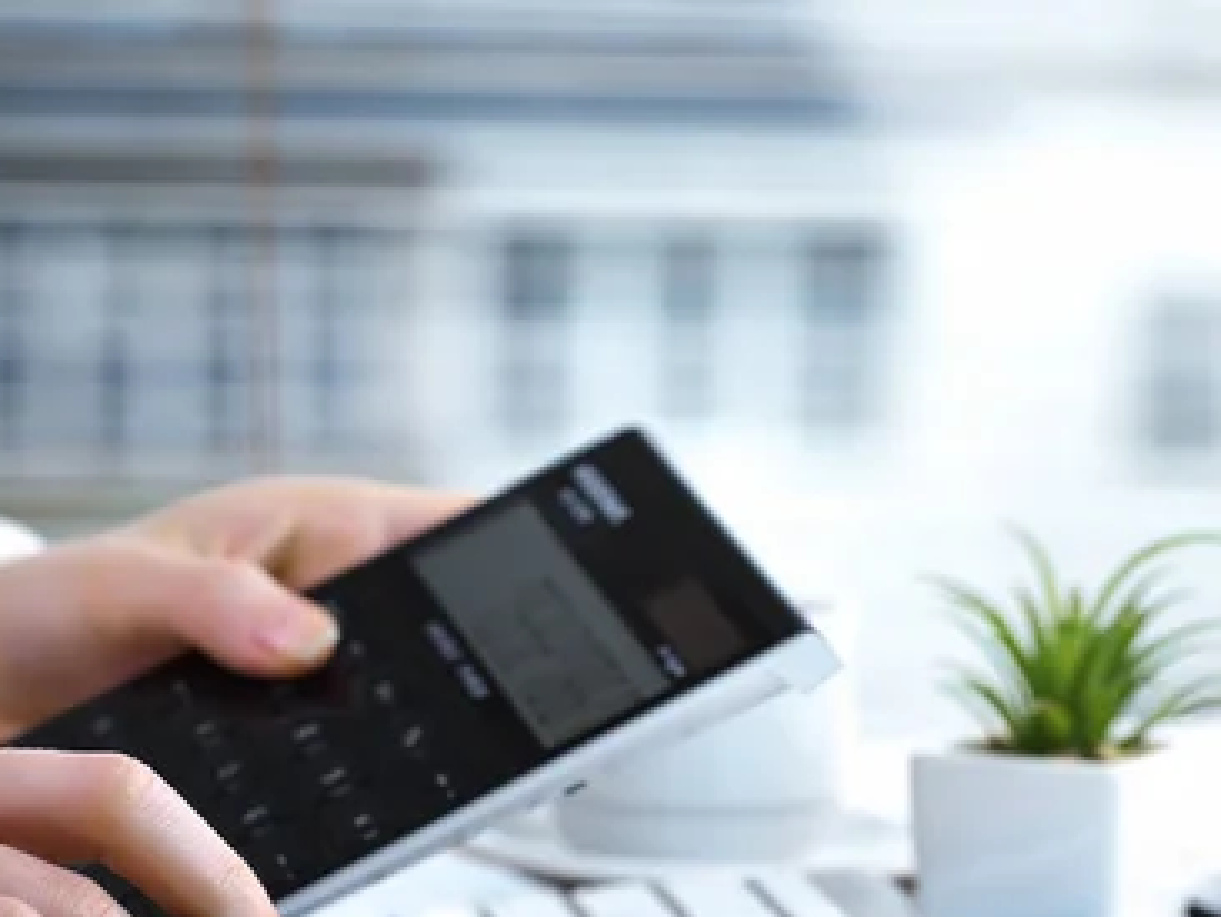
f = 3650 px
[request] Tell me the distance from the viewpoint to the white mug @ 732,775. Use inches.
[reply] 38 in
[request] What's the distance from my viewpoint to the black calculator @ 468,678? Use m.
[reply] 0.86 m
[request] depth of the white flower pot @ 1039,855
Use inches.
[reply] 34 in
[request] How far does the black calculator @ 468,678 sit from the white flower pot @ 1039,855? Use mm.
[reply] 143 mm
